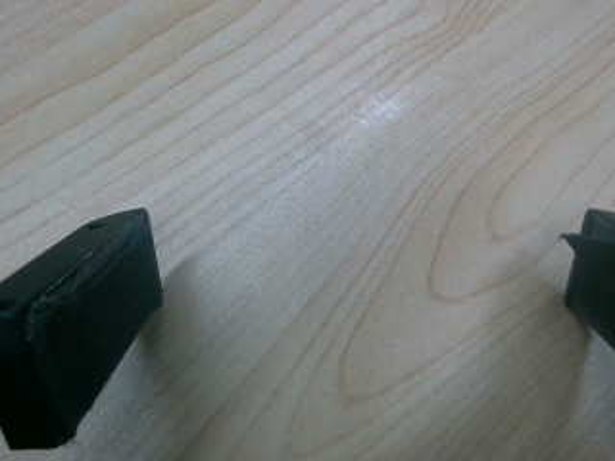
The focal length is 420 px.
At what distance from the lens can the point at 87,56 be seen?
128 mm

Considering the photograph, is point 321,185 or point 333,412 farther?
point 321,185

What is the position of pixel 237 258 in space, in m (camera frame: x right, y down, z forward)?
(-0.017, 0.007, 0.101)

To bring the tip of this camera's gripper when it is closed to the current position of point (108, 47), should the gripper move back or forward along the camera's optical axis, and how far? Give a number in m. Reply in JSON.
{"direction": "forward", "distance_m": 0.018}

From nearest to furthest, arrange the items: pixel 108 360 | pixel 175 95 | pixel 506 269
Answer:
1. pixel 108 360
2. pixel 506 269
3. pixel 175 95

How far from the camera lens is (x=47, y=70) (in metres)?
0.126

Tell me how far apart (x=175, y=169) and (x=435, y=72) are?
79mm

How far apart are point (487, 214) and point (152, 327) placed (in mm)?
84

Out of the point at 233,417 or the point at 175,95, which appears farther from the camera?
the point at 175,95

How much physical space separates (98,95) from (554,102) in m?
0.130

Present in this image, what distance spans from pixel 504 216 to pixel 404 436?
5.7cm

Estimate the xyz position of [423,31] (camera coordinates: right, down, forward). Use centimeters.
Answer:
(3.6, -6.2, 12.7)

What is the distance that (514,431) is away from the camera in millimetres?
83

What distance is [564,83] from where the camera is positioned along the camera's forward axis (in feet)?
0.384

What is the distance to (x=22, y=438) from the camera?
61mm

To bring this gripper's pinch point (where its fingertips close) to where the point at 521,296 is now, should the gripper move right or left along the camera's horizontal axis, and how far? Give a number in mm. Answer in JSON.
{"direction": "right", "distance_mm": 33}

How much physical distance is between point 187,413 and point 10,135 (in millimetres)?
90

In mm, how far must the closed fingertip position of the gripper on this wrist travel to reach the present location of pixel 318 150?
27

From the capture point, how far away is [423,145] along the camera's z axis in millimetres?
111

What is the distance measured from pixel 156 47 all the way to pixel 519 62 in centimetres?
10.9

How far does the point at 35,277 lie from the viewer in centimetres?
6.3

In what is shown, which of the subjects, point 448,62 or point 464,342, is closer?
point 464,342

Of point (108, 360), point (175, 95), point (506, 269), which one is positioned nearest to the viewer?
point (108, 360)

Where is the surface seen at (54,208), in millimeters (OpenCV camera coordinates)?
(-63, -6, 108)

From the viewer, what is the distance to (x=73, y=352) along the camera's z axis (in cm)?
6.3

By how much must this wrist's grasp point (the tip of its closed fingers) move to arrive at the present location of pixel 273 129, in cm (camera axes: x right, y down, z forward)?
(-2.5, -3.0, 0.4)

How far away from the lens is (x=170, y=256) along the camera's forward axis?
10.2 cm
